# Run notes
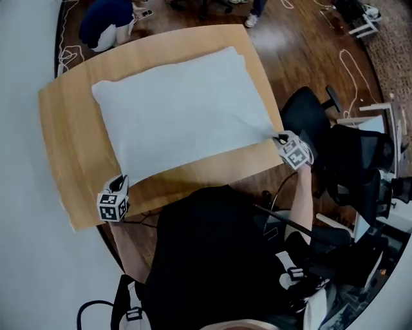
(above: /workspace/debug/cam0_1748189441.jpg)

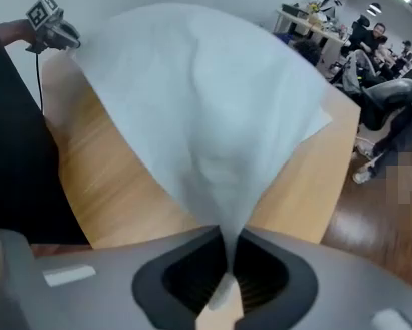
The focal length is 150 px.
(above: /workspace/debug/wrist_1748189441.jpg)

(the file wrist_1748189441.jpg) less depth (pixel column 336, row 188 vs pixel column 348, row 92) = pixel column 336, row 188
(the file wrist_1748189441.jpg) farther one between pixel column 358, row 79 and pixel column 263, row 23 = pixel column 263, row 23
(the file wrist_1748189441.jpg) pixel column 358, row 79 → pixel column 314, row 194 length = 1.514 meters
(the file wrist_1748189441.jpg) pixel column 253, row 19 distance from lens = 1.612 meters
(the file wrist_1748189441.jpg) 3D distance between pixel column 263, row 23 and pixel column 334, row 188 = 2.937 meters
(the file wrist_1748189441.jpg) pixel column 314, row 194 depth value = 0.258 meters
